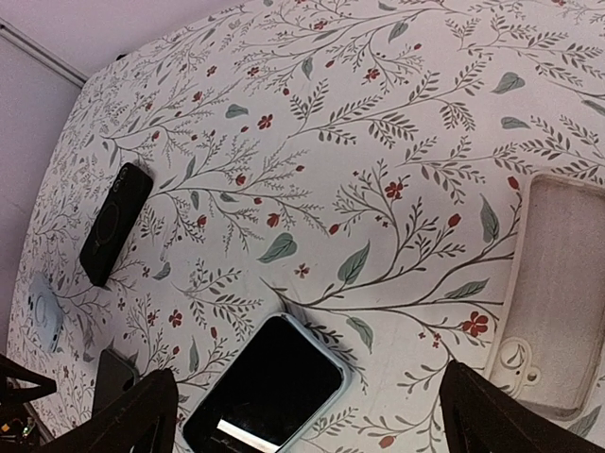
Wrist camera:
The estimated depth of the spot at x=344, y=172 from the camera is 9.5 in.
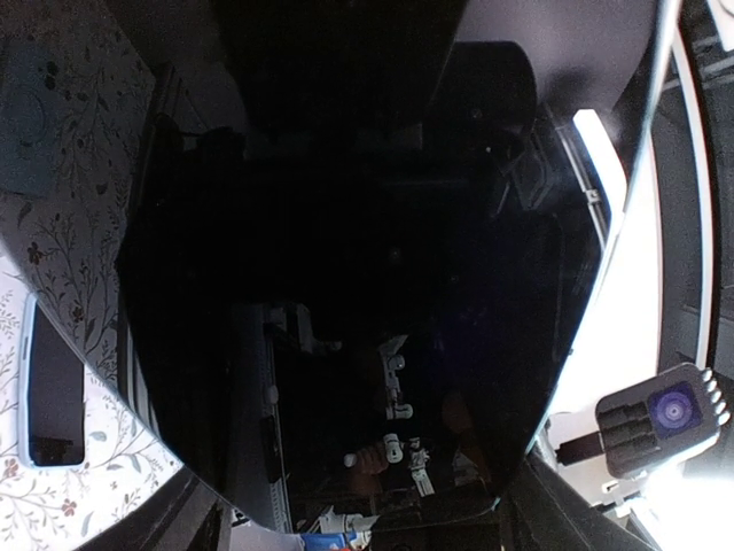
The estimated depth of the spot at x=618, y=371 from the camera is 29.3 in.
